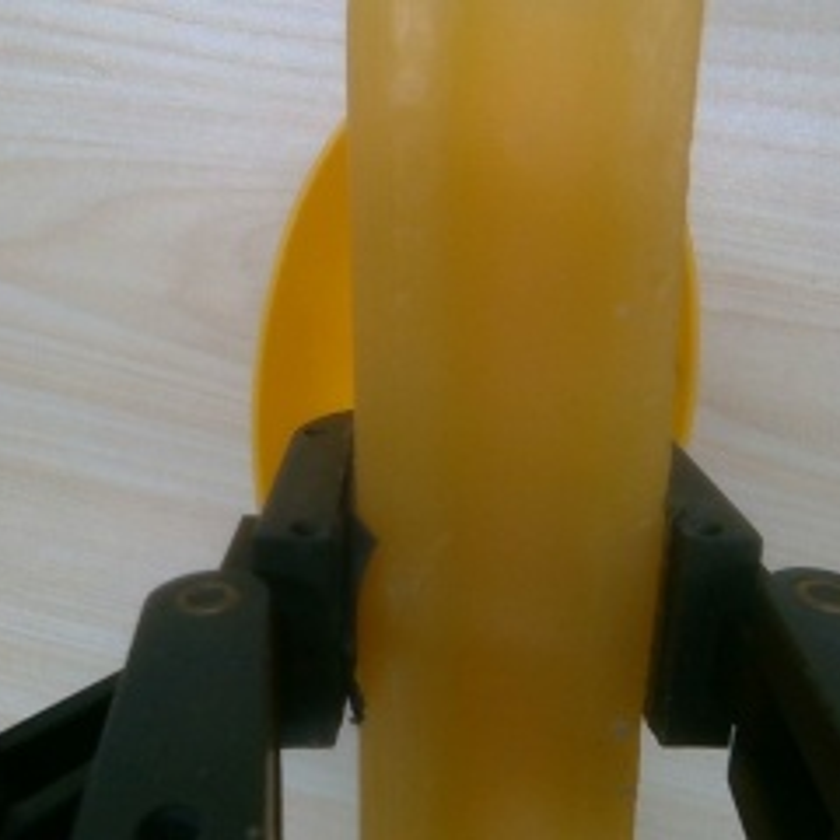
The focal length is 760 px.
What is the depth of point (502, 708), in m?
0.08
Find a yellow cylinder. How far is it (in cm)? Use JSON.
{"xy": [523, 96], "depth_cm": 6.4}
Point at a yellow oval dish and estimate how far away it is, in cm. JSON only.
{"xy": [306, 358], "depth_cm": 14.7}
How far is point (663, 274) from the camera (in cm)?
7.0
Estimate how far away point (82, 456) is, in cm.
20.8
